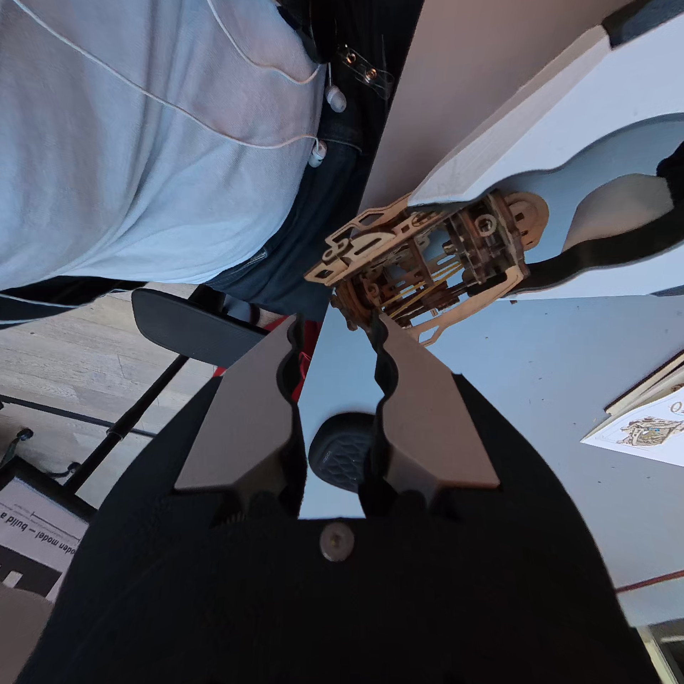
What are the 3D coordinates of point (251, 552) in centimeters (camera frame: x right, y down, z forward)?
(-1.5, 3.6, 4.9)

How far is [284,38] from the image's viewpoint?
0.160 metres

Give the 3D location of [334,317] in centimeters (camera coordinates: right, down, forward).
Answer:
(-0.6, -1.9, 22.6)

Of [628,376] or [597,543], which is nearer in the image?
[628,376]

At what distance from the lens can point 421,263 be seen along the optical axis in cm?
11.9

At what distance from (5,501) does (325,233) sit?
0.621 metres

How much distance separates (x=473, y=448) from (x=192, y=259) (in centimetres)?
24.9

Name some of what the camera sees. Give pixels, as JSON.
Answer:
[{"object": "model", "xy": [418, 266]}]

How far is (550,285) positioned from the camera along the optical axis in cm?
11.9

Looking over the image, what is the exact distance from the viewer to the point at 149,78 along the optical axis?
132mm

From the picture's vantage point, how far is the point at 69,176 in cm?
13.3

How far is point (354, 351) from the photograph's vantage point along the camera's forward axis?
243 mm

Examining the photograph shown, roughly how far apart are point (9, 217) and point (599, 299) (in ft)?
1.058

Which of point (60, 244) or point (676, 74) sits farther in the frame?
point (60, 244)

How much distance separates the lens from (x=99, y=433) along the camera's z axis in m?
1.770

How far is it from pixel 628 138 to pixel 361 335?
0.598 ft

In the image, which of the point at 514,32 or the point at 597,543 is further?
the point at 597,543

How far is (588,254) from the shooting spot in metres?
0.110
